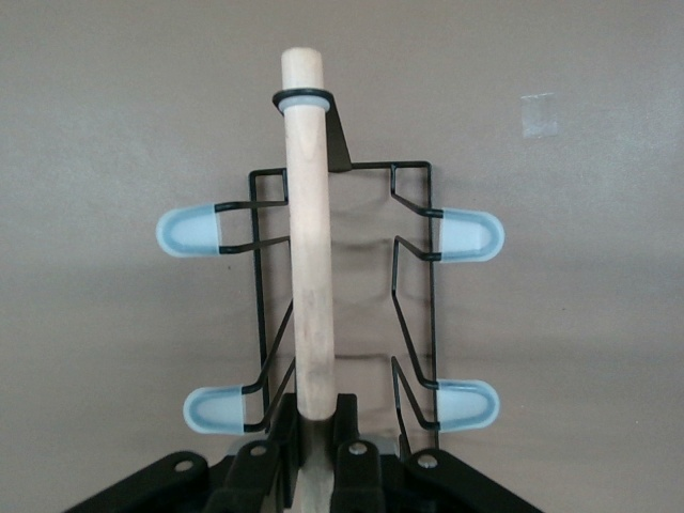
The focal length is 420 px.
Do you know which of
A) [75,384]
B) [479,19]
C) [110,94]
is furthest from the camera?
[75,384]

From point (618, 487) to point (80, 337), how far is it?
433mm

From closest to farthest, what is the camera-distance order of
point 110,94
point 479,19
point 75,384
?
point 479,19 < point 110,94 < point 75,384

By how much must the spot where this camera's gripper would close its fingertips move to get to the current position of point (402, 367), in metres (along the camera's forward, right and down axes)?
(0.149, 0.054, 0.018)

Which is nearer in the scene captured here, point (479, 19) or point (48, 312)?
point (479, 19)

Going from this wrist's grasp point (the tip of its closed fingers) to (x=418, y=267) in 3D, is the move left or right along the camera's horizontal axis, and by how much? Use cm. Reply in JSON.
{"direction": "right", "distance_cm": 6.4}

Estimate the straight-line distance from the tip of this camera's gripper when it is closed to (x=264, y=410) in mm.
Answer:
170

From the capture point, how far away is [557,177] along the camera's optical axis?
294 mm

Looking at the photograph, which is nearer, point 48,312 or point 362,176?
point 362,176

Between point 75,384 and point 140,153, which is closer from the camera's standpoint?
point 140,153

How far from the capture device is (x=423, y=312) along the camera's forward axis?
0.31m

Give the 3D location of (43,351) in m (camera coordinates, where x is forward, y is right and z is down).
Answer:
(0.331, -0.243, 0.072)

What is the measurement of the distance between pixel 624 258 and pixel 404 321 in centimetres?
16.5

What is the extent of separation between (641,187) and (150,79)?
1.198 feet

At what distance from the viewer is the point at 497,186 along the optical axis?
0.30 metres

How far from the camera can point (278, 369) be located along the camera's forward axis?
319 millimetres

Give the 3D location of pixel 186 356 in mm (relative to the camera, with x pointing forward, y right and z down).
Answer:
(323, -124, 75)

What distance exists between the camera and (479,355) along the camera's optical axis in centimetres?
30.9

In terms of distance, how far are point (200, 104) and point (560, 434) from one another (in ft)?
1.20

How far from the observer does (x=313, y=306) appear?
128mm

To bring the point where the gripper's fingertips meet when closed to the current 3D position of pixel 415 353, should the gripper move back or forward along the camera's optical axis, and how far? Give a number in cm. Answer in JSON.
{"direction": "forward", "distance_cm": 14.7}

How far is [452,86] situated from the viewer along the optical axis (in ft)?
0.96

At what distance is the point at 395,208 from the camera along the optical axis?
0.30 metres

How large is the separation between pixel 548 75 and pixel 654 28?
74 mm

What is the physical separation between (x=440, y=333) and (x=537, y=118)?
16.9 centimetres

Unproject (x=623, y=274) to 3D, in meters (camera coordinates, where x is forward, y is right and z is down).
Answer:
(0.297, 0.201, 0.009)

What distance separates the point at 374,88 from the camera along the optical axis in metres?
0.30
